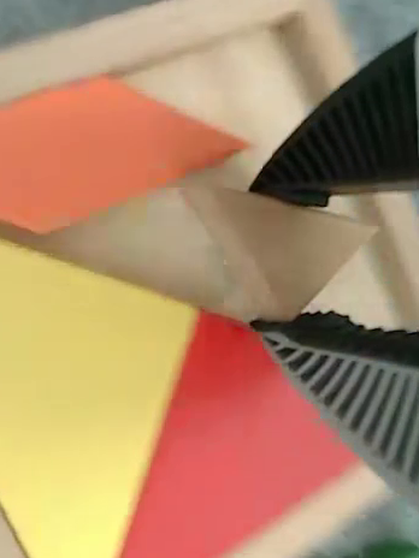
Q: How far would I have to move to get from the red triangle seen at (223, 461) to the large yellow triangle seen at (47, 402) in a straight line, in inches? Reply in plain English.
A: The segment joining the red triangle seen at (223, 461) and the large yellow triangle seen at (47, 402) has a length of 1.6 in.
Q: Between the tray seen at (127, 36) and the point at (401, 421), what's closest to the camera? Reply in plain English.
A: Comparing the tray seen at (127, 36) and the point at (401, 421), the smaller distance from the camera belongs to the point at (401, 421).
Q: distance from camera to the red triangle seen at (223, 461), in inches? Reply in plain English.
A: Looking through the camera, the red triangle seen at (223, 461) is about 4.8 in away.
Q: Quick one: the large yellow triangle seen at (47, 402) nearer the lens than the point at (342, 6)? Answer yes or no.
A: yes
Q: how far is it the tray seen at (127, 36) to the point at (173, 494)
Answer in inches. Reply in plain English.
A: Going straight from the tray seen at (127, 36) to the point at (173, 494) covers 3.9 in.
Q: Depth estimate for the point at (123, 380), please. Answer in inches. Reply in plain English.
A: The point at (123, 380) sits 4.5 in from the camera.
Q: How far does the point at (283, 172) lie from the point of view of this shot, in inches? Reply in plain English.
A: The camera is separated from the point at (283, 172) by 4.3 in.
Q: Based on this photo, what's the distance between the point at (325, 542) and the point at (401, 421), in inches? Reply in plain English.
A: The direct distance between the point at (325, 542) and the point at (401, 421) works out to 2.8 in.
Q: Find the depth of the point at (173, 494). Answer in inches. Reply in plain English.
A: The image puts the point at (173, 494) at a depth of 4.7 in.
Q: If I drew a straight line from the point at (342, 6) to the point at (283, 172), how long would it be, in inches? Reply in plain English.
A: The distance separating the point at (342, 6) and the point at (283, 172) is roughly 2.4 in.
